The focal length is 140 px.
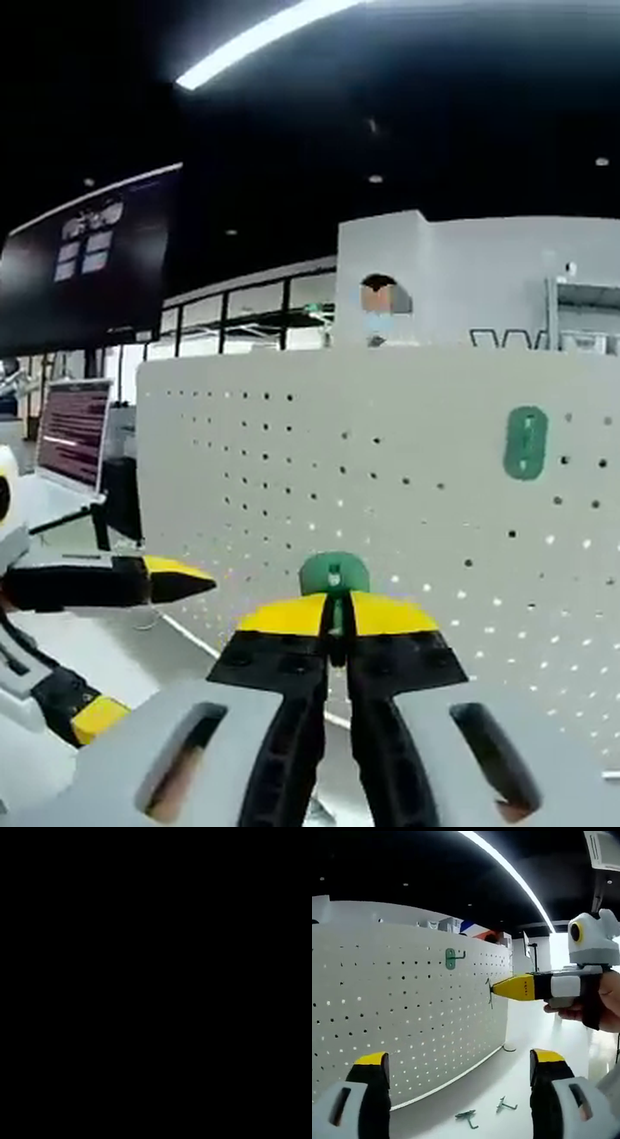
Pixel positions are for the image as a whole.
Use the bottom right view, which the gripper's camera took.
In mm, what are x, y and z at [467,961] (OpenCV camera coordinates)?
(4, -54, 321)

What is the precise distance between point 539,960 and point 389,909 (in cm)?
505.4

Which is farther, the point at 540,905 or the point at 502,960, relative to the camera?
the point at 540,905

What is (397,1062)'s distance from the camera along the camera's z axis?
20.5 centimetres

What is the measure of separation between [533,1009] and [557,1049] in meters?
0.581

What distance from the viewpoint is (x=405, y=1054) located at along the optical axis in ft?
0.712

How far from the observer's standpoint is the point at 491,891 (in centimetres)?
258.7

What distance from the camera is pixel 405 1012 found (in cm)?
21.8

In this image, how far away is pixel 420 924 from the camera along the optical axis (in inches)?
107.54

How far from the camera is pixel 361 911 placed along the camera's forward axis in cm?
179.5

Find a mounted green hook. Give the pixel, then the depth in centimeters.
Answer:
[453,957], 28.6 centimeters

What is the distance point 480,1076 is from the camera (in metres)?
0.335

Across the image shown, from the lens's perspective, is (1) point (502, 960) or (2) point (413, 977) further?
(1) point (502, 960)

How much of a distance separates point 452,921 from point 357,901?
2108 millimetres

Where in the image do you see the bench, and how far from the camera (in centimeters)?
[509,1070], 34.8 centimeters

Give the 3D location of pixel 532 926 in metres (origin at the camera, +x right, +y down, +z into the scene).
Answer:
(2.376, -2.075, 4.200)

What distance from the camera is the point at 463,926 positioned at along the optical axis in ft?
12.646

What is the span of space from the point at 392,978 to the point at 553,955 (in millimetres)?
5413
